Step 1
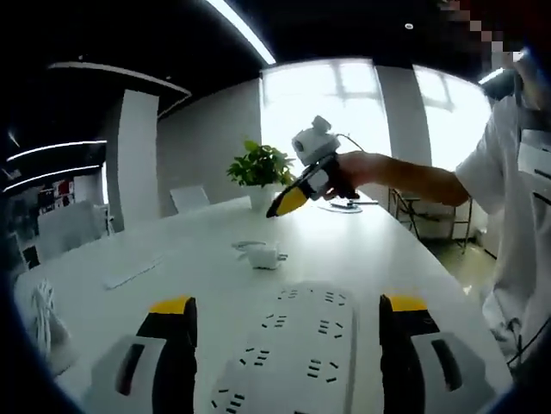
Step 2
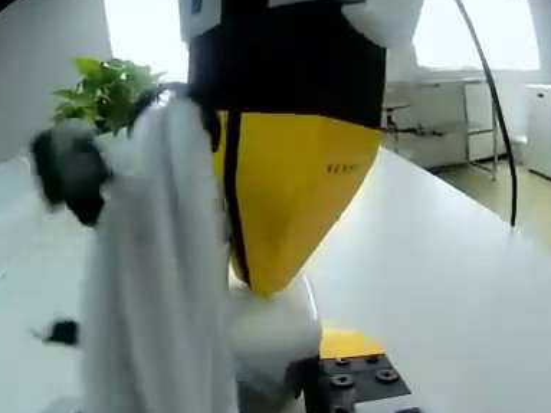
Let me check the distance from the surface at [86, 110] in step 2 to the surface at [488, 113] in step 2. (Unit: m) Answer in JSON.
{"estimate_m": 2.881}

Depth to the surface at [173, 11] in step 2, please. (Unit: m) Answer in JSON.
{"estimate_m": 1.888}

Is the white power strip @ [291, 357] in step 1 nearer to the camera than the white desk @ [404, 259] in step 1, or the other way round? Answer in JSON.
{"estimate": "white power strip"}

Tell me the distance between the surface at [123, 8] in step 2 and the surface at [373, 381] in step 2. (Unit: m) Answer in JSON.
{"estimate_m": 2.688}

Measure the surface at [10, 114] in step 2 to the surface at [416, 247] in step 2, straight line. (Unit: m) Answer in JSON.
{"estimate_m": 3.130}

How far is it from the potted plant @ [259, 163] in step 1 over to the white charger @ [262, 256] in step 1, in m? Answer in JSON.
{"estimate_m": 0.668}

